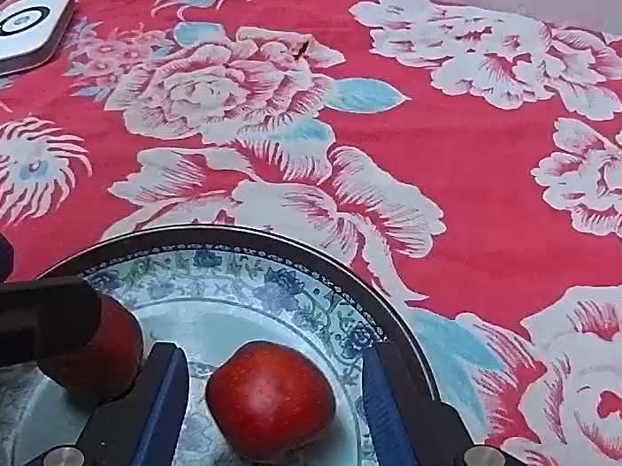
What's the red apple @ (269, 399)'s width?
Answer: 2.9 centimeters
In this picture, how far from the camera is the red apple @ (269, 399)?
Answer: 12.6 centimeters
